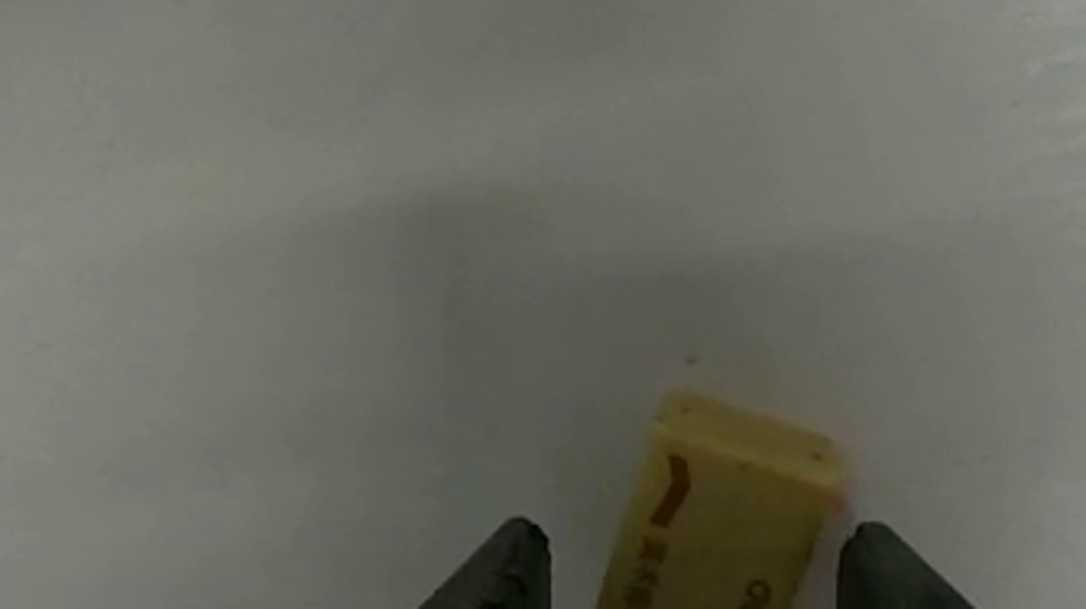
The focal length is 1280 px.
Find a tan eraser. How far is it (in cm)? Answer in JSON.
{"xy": [711, 555], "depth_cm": 14.5}
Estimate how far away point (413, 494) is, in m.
0.159
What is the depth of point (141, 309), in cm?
15.5
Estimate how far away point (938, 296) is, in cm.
14.4
